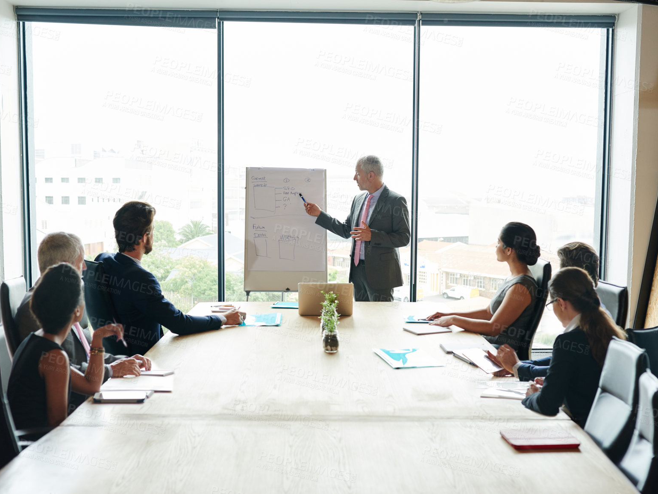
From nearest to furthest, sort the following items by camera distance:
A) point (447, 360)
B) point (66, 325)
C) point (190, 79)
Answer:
1. point (66, 325)
2. point (447, 360)
3. point (190, 79)

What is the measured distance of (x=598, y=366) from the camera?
5.90 feet

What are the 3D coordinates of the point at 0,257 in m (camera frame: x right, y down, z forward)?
(-2.63, 0.08, 4.17)

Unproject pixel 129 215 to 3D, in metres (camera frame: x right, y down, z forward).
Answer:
(-0.96, -0.15, 2.52)

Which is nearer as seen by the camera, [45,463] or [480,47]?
[45,463]

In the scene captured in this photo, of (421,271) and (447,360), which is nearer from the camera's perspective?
(447,360)

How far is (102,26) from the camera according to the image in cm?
446

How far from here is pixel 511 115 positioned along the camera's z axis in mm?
4579

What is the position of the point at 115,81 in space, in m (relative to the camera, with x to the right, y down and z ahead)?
(-1.83, -1.42, 4.48)

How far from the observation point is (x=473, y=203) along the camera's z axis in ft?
15.1

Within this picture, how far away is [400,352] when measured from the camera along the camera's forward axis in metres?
2.28

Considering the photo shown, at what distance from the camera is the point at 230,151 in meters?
4.49

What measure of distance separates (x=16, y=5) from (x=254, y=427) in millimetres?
4476

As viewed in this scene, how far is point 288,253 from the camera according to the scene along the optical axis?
4.26 metres

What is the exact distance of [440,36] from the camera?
4.51 metres

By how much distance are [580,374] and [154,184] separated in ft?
12.2

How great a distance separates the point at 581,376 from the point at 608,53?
384 centimetres

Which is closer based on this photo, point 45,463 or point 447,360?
point 45,463

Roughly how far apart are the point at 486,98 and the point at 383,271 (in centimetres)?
184

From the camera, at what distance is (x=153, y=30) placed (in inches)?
176

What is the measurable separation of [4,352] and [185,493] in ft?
4.54

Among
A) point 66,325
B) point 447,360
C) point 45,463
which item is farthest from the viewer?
point 447,360

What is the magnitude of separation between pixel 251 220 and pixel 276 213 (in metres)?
0.22
